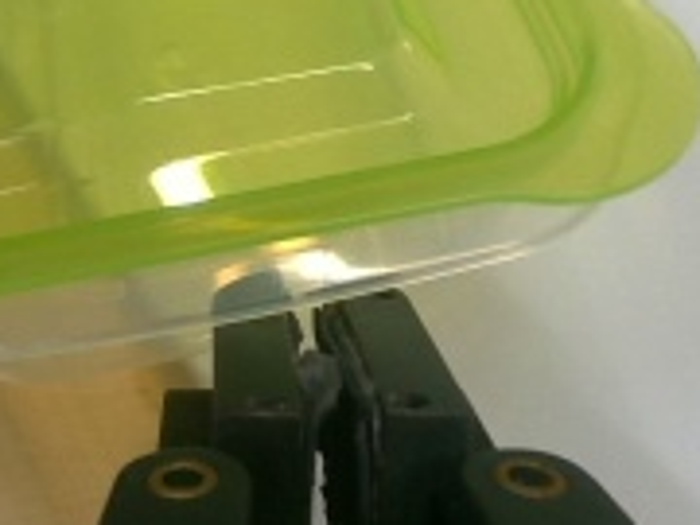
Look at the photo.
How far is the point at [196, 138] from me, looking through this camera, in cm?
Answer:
17.8 cm
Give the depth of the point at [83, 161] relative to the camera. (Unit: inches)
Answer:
6.9 in
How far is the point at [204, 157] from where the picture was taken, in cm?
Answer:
17.6 cm
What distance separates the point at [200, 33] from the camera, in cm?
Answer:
18.8 cm
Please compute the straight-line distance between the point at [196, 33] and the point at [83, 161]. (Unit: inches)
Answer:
1.5 in
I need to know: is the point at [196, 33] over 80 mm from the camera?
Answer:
yes
